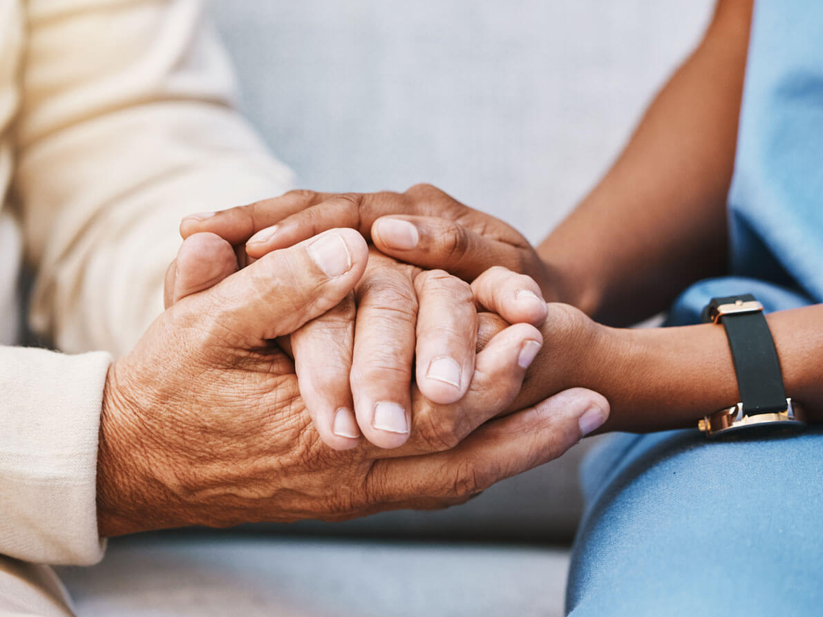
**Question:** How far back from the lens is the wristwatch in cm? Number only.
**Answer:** 41.2

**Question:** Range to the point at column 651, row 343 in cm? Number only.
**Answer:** 42.4

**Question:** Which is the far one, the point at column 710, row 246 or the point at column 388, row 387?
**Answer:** point at column 710, row 246

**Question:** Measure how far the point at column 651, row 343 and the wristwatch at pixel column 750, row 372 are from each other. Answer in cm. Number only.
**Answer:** 3.8

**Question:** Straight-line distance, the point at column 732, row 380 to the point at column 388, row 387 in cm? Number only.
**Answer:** 13.4

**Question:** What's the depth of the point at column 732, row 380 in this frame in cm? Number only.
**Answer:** 41.7

